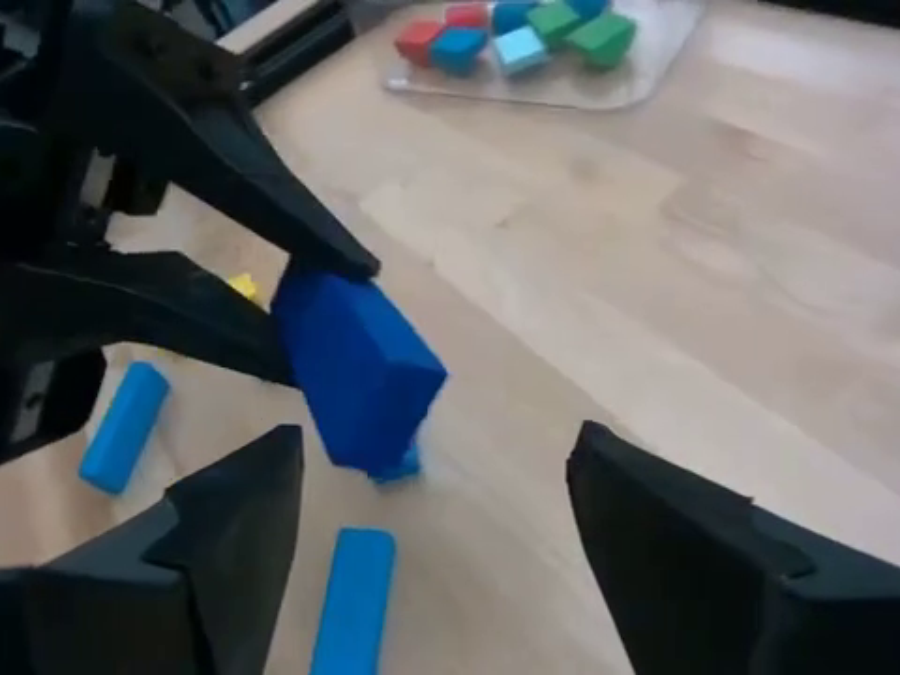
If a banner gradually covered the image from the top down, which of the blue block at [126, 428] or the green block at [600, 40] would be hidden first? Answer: the green block
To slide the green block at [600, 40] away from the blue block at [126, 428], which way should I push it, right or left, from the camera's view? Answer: right
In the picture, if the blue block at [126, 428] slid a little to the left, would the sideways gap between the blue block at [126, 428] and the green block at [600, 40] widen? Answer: yes
